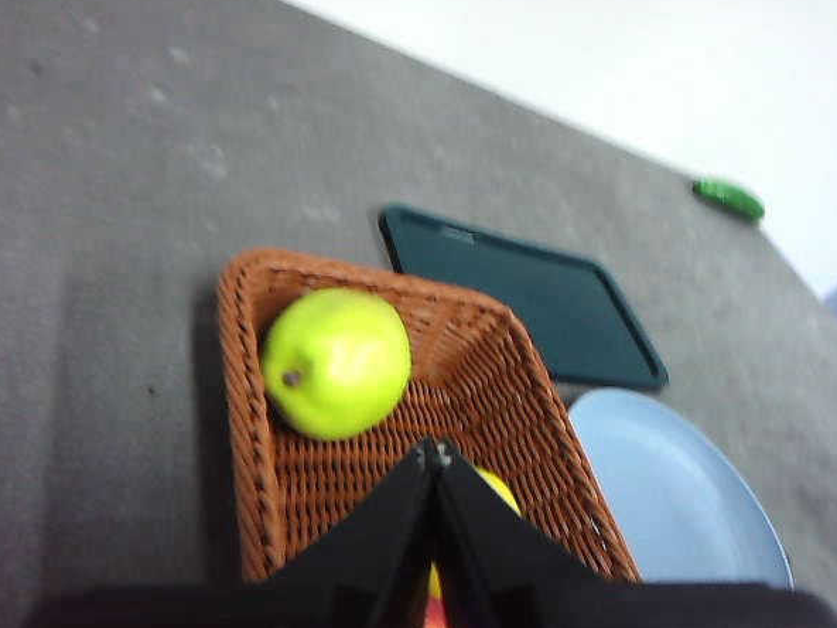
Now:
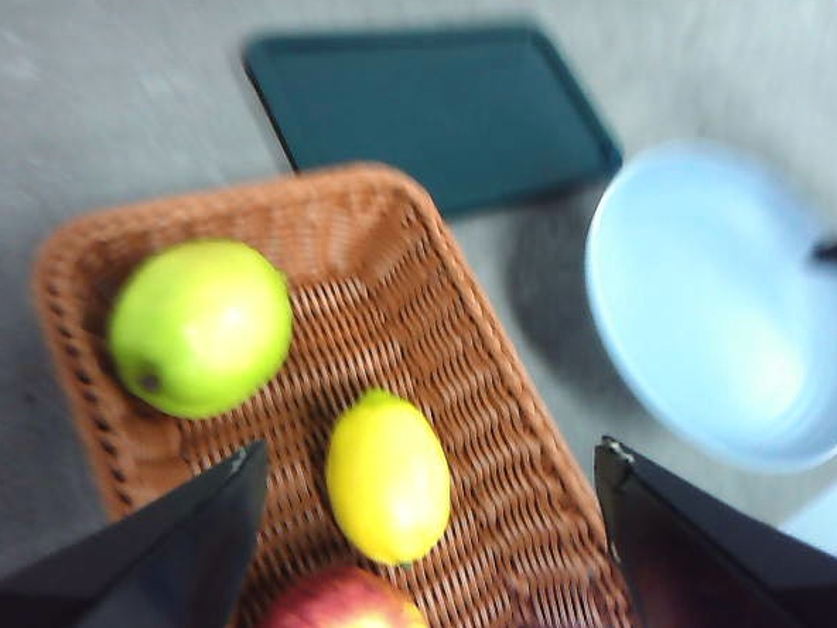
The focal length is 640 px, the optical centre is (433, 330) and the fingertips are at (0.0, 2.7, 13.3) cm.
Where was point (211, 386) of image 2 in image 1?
[341, 398]
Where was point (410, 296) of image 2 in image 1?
[494, 410]
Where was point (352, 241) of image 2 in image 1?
[452, 349]
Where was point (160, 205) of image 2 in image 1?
[324, 262]
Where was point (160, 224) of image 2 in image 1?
[320, 274]
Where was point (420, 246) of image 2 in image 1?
[512, 365]
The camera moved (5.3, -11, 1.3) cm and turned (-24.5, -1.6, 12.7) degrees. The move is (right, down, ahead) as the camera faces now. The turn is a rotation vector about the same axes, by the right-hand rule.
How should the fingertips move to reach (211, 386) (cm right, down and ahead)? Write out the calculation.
Match in image 1: (341, 398)
Lens distortion: small
Without the rotation = (341, 398) rotated by (24.5, 1.6, -12.7) degrees = (342, 137)
Disparity in y = 137 − 386 = -249 px
Pixels from centre = 137 − 330 = -193 px
Depth = (focal length × move down − pixels from centre × move ahead) / disparity = (640 × (-11) − (-193) × 1.3) / (-249) = (-7040 − (-250.9)) / (-249) = -6789.1 / (-249) = 27.3 cm
Right of the camera = (x − centre x) × depth / focal length = (211 − 433) × 27.3 / 640 = -9.5 cm
Down from the camera = (y − centre y) × depth / focal length = (386 − 330) × 27.3 / 640 = 2.4 cm
From the fingertips = (right, down, depth) − fingertips = (-9.5, 2.4, 27.3) − (0.0, 2.7, 13.3) = (-9.5, -0.3, 14.0) cm
Is that point where the fingertips would close? no
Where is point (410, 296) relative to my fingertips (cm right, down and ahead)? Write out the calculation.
Match in image 1: (494, 410)
Lens distortion: small
Without the rotation = (494, 410) rotated by (24.5, 1.6, -12.7) degrees = (501, 113)
Disparity in y = 113 − 296 = -183 px
Pixels from centre = 113 − 330 = -217 px
Depth = (focal length × move down − pixels from centre × move ahead) / disparity = (640 × (-11) − (-217) × 1.3) / (-183) = (-7040 − (-282.1)) / (-183) = -6757.9 / (-183) = 36.9 cm
Right of the camera = (x − centre x) × depth / focal length = (410 − 433) × 36.9 / 640 = -1.3 cm
Down from the camera = (y − centre y) × depth / focal length = (296 − 330) × 36.9 / 640 = -2.0 cm
From the fingertips = (right, down, depth) − fingertips = (-1.3, -2.0, 36.9) − (0.0, 2.7, 13.3) = (-1.3, -4.7, 23.6) cm
Is that point where the fingertips would close? no
